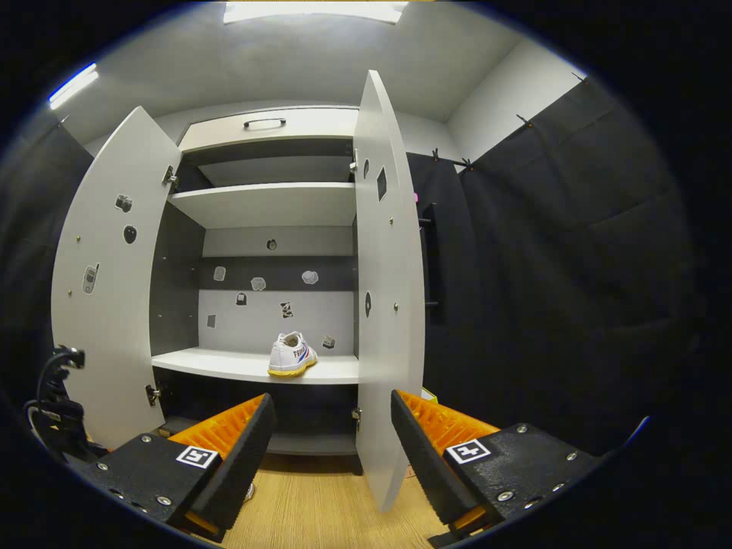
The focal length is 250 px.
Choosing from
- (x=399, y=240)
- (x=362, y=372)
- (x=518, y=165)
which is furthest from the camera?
(x=518, y=165)

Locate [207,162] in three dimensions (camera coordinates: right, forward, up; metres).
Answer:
(-0.444, 0.526, 0.382)

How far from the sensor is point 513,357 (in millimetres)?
790

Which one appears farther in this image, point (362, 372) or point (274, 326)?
point (274, 326)

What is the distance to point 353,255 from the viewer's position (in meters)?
0.79

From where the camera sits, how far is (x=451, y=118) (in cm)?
183.4

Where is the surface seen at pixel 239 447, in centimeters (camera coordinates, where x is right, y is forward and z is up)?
(-5.2, 7.1, -8.9)

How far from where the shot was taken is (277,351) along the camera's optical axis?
1.332 feet

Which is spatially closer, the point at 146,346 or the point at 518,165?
the point at 146,346

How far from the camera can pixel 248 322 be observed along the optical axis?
687 millimetres

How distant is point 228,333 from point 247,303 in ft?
0.43

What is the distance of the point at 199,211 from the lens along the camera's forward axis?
0.56m

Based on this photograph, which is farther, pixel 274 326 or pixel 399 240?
pixel 274 326

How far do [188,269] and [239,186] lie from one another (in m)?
0.34

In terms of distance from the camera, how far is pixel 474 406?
2.787 feet

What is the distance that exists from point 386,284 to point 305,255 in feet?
1.75

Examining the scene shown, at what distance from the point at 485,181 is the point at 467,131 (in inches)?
43.80

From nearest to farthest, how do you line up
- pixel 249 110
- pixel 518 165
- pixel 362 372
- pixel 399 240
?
pixel 399 240
pixel 362 372
pixel 249 110
pixel 518 165

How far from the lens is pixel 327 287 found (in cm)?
75.6

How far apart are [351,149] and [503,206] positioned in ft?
2.42

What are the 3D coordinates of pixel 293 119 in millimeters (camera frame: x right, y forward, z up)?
(-174, 517, 484)

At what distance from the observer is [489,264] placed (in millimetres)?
979

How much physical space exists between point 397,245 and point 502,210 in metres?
0.95
